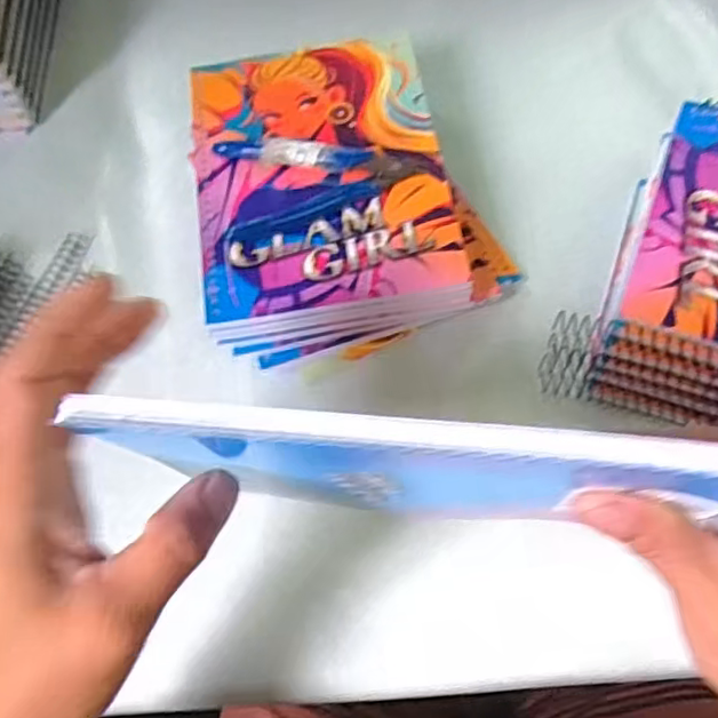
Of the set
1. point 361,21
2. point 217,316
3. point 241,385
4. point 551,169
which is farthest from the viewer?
point 361,21

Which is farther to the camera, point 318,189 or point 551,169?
point 551,169

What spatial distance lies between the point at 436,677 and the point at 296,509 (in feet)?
0.354

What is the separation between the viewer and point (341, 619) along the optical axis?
1.142 ft

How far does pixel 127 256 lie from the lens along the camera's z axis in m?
0.448

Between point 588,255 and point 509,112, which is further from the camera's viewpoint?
point 509,112

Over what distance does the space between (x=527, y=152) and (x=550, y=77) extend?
0.072 meters

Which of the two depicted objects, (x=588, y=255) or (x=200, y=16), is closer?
(x=588, y=255)

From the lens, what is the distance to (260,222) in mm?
400

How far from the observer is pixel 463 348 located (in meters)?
0.405

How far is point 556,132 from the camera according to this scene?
0.472m

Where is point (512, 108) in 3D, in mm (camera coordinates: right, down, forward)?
(108, -176, 484)

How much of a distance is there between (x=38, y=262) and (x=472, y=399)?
293mm

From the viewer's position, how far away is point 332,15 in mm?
547

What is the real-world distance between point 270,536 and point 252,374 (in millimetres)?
98

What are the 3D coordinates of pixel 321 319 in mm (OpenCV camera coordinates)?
(-21, -22, 381)

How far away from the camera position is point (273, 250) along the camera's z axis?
390 millimetres

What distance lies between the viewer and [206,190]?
0.411 metres

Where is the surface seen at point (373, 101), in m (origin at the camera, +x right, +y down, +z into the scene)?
(0.009, -0.161, 0.432)

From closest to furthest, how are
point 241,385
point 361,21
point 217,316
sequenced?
1. point 217,316
2. point 241,385
3. point 361,21

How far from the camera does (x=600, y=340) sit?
0.348m

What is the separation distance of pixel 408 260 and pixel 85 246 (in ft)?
0.730

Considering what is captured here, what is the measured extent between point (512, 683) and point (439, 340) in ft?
0.608
